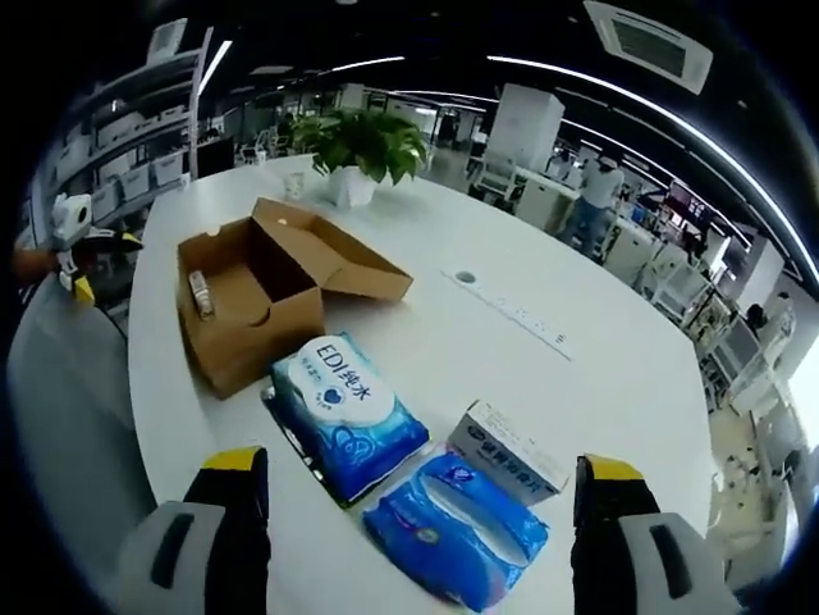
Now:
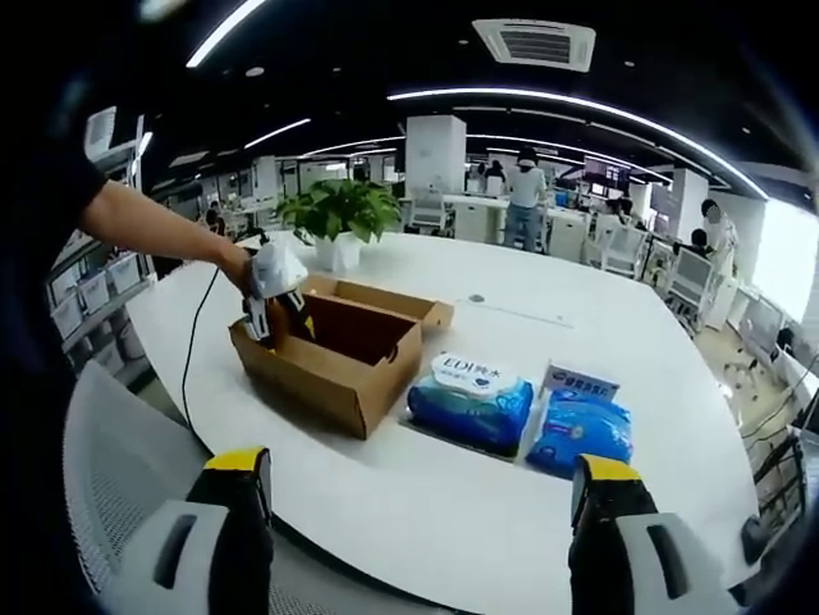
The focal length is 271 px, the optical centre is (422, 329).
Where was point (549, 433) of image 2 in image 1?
[385, 513]
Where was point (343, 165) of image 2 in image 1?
[433, 112]
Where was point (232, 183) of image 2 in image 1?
[315, 101]
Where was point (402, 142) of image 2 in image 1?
[495, 106]
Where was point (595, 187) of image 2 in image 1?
[675, 217]
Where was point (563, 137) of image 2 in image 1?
[658, 155]
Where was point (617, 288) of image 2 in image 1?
[654, 331]
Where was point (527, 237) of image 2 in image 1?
[588, 237]
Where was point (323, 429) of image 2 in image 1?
[201, 370]
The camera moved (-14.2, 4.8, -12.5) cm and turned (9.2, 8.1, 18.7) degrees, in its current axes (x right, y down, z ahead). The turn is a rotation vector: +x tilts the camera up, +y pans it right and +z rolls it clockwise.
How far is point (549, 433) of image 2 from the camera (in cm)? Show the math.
Same point in image 1: (385, 513)
Lens distortion: too large to triangulate
Depth ~ 26.2 cm
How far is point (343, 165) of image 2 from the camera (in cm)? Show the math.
Same point in image 1: (433, 112)
Lens distortion: too large to triangulate
Depth ~ 511.3 cm
